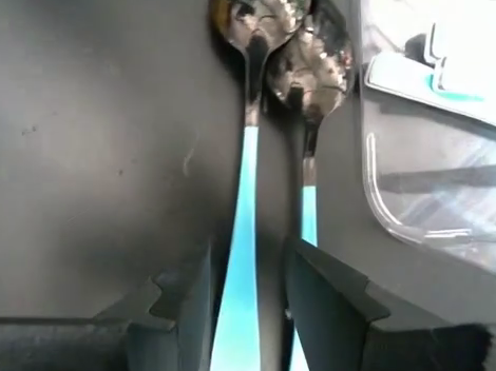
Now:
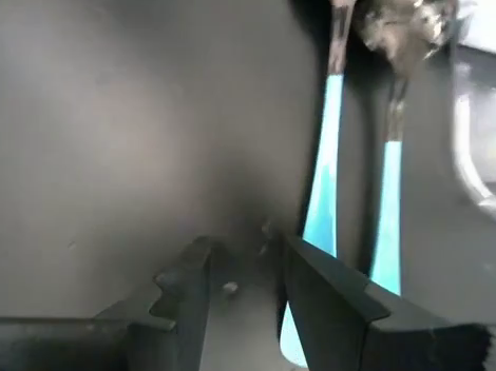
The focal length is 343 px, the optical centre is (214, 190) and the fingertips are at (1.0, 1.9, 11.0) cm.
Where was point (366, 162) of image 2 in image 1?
[289, 201]
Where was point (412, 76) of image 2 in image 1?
[320, 128]
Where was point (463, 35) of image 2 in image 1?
[368, 77]
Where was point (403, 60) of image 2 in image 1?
[312, 111]
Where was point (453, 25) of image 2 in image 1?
[357, 73]
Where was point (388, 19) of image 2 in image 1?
[298, 67]
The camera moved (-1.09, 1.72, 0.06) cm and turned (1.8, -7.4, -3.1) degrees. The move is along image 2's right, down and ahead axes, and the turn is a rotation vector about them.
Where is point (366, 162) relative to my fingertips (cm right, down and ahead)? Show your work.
Same point in image 1: (289, 201)
Lens distortion: small
Corrected for the turn = (289, 201) rotated by (-1.8, 7.4, 3.1) degrees = (336, 218)
Shift in y = 218 - 162 = 56 px
Pixels from centre = 218 - 190 = 28 px
Depth = (focal length * move down - pixels from centre * move ahead) / shift = (343 * 1.72 - 28 * 0.06) / 56 = (589.96 - 1.68) / 56 = 588.28 / 56 = 10.5 cm
Right of the camera = (x - centre x) * depth / focal length = (366 - 214) * 10.5 / 343 = 4.7 cm
Down from the camera = (y - centre y) * depth / focal length = (162 - 190) * 10.5 / 343 = -0.9 cm
From the fingertips = (right, down, depth) - fingertips = (4.7, -0.9, 10.5) - (1.0, 1.9, 11.0) = (3.7, -2.8, -0.5) cm
Between the fingers? no
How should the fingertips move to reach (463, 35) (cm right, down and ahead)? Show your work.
Same point in image 1: (368, 77)
Lens distortion: small
Corrected for the turn = (368, 77) rotated by (-1.8, 7.4, 3.1) degrees = (429, 91)
Shift in y = 91 - 35 = 56 px
Pixels from centre = 91 - 190 = -99 px
Depth = (focal length * move down - pixels from centre * move ahead) / shift = (343 * 1.72 - (-99) * 0.06) / 56 = (589.96 - (-5.94)) / 56 = 595.9 / 56 = 10.6 cm
Right of the camera ≈ 7.8 cm
Down from the camera ≈ -4.9 cm
From the fingertips = (right, down, depth) - fingertips = (7.8, -4.9, 10.6) - (1.0, 1.9, 11.0) = (6.8, -6.8, -0.4) cm
Between the fingers? no
